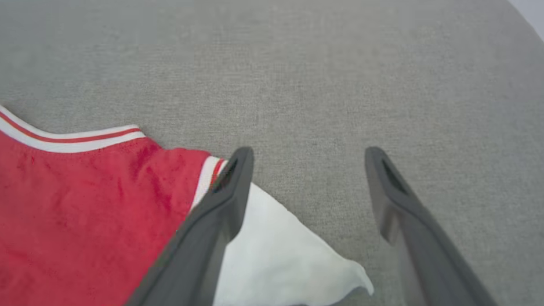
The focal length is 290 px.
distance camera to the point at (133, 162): 213 mm
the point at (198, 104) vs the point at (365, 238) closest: The point at (365, 238)
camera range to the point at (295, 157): 216 mm
